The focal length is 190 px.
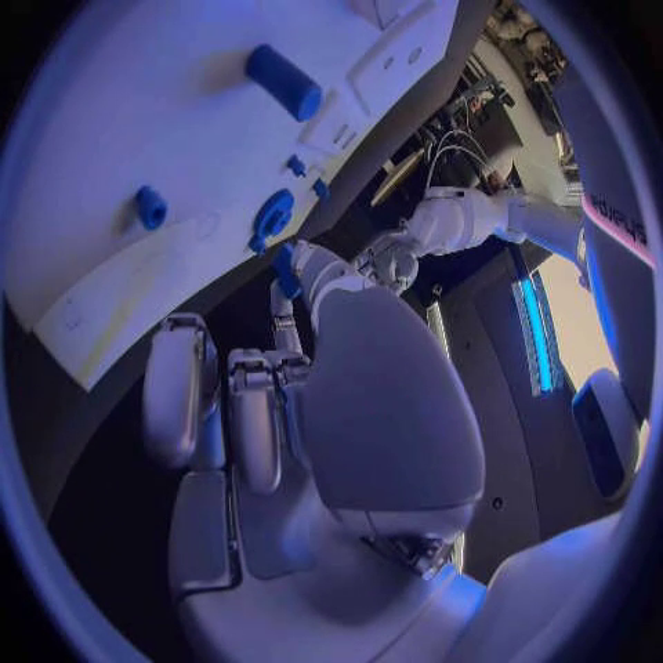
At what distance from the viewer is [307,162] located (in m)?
0.185

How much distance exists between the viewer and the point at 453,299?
2355 millimetres

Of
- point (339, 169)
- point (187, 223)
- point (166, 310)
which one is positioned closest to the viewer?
point (187, 223)

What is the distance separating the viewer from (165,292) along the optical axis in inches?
5.16

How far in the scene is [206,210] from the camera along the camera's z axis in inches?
4.55

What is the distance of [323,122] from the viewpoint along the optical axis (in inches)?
5.17

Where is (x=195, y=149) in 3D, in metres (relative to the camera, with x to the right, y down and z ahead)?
(-0.072, -0.080, 0.068)

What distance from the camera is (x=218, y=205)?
12.4 centimetres

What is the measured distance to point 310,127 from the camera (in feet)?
0.431

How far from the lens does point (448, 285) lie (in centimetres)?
246.8

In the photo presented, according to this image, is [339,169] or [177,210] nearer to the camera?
[177,210]

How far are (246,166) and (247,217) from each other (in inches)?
2.59

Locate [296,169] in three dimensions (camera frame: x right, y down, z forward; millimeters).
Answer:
(-30, -131, 160)

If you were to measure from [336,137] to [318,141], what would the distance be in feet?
0.108

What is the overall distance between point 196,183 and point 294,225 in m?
0.262

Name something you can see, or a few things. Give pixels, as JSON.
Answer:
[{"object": "board", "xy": [137, 166]}, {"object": "cylinder", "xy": [283, 82]}]

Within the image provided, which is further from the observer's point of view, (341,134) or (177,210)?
(341,134)
